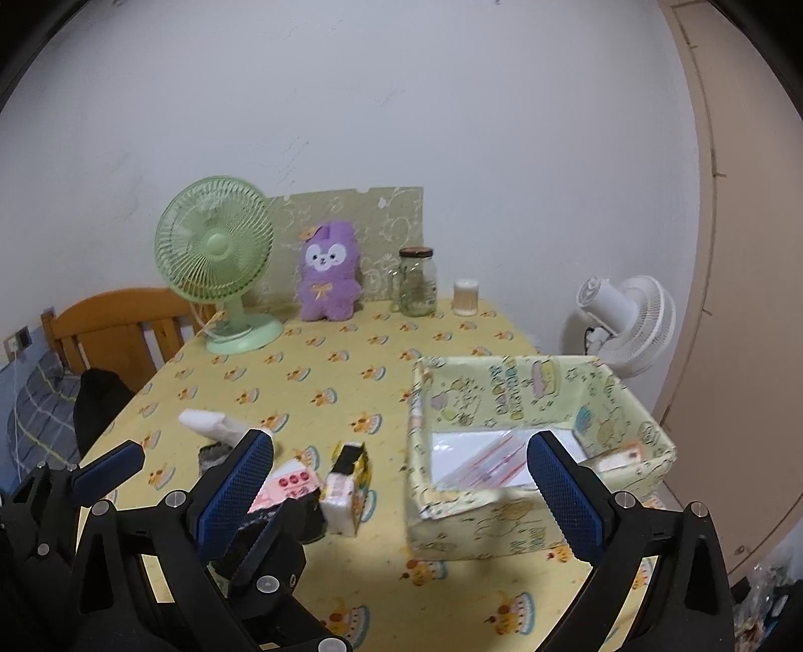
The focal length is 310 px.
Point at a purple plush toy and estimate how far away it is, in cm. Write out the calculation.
Location: (330, 288)
Edges: (300, 271), (356, 271)
Size in the image = 356 - 300 = 56 px
Physical size ~ 12.3 cm
Distance = focal length * physical size / size in the image = 310 * 12.3 / 56 = 68.1 cm
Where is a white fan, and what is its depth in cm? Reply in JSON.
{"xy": [634, 315], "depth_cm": 61.8}
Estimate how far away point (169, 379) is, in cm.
44.4
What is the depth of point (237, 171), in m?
0.59
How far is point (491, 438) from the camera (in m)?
0.31
